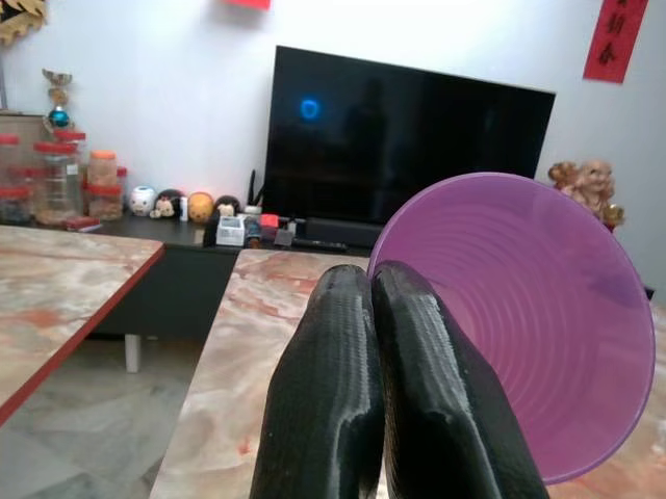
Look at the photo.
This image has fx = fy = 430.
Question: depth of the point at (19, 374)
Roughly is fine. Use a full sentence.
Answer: In camera coordinates, the point at (19, 374) has a depth of 40 cm.

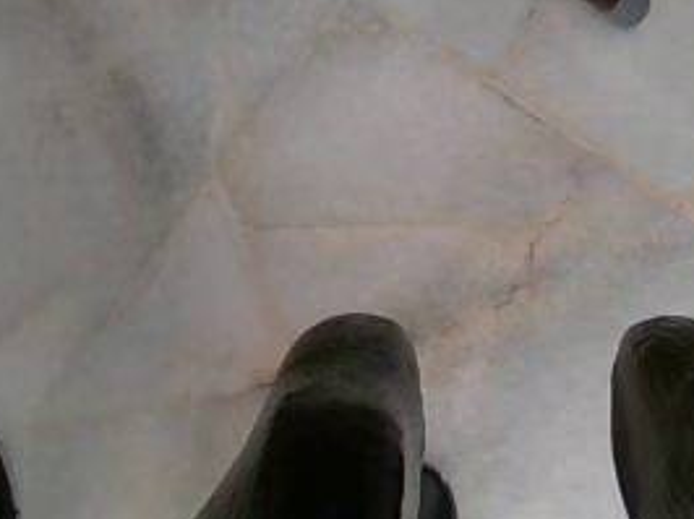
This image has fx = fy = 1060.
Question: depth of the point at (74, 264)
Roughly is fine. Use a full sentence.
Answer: In camera coordinates, the point at (74, 264) has a depth of 66 cm.

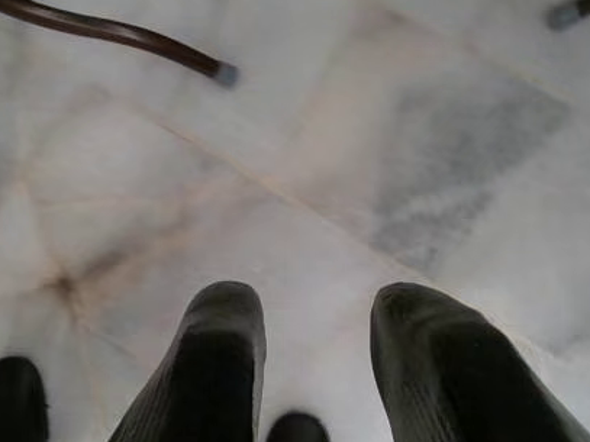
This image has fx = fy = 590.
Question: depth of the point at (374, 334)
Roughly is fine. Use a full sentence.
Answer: In camera coordinates, the point at (374, 334) has a depth of 10 cm.

